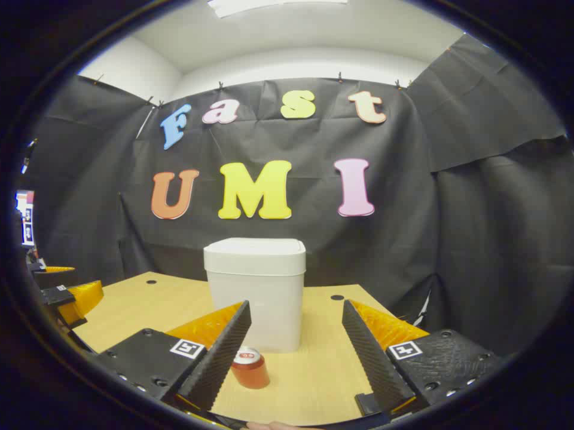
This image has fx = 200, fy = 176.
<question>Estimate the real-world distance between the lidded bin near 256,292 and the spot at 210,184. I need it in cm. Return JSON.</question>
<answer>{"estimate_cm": 74.3}</answer>
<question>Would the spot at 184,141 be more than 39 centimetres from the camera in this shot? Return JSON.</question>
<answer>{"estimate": true}</answer>
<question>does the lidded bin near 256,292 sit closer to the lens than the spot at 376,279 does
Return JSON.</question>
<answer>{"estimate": true}</answer>
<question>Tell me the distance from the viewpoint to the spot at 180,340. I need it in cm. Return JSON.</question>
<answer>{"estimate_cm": 6.5}</answer>
